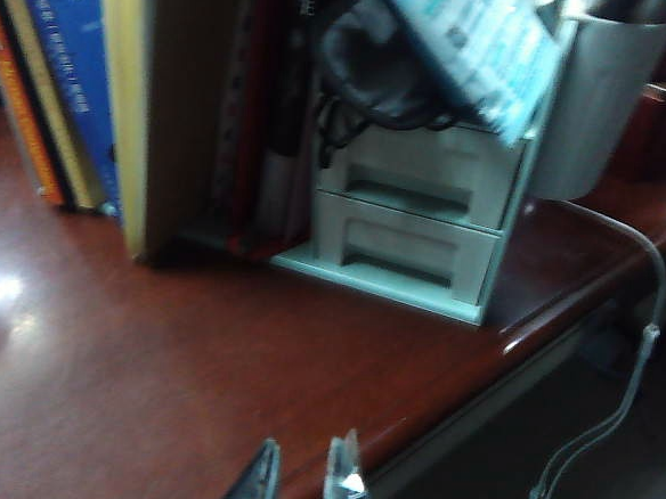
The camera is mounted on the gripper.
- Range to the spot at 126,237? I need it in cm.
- 37.0 cm.
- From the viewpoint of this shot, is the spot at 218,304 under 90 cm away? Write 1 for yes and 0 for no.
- 1
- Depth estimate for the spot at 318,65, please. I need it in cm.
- 25.6 cm.
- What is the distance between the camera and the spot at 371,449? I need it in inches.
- 10.7 in.
